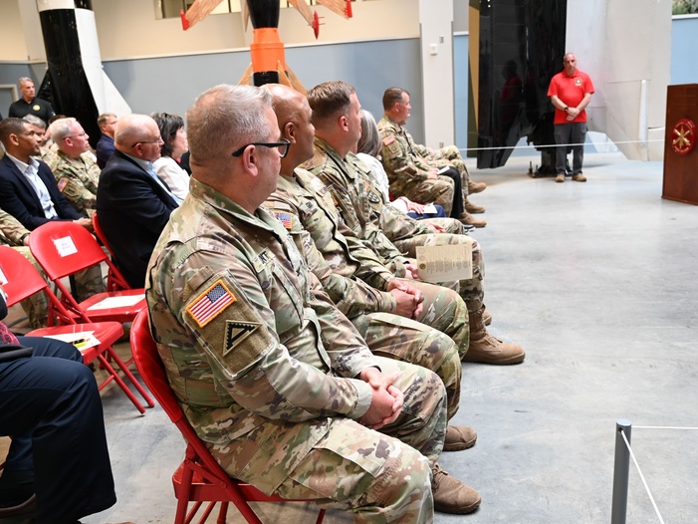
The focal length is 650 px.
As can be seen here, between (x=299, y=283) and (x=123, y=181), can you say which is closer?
(x=299, y=283)

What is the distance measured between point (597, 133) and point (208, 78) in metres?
6.87

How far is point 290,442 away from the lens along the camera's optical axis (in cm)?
156

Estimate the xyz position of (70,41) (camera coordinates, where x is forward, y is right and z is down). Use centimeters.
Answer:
(983, -413, -326)

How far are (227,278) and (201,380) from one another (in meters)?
0.29

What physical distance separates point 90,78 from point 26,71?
3.10 metres

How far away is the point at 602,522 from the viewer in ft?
6.82

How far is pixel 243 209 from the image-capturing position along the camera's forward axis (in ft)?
5.54

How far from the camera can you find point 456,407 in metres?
2.44

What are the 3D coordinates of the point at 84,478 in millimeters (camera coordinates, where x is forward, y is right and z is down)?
(1995, -814, 666)

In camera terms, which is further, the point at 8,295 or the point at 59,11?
the point at 59,11

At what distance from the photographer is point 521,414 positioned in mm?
2819

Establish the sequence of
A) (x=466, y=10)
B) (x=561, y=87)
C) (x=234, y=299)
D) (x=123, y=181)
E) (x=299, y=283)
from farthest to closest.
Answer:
(x=466, y=10) → (x=561, y=87) → (x=123, y=181) → (x=299, y=283) → (x=234, y=299)

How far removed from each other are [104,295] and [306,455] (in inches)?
94.8

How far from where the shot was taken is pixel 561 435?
262 centimetres

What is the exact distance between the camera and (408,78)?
36.2ft

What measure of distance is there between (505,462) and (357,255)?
101 centimetres

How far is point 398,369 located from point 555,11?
868cm

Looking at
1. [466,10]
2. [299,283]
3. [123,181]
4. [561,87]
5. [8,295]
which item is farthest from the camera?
[466,10]

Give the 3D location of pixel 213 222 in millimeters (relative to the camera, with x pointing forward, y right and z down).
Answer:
(1617, -333, -96)

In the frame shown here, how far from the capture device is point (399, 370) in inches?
79.5

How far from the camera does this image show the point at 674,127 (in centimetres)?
676

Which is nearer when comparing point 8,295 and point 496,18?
point 8,295
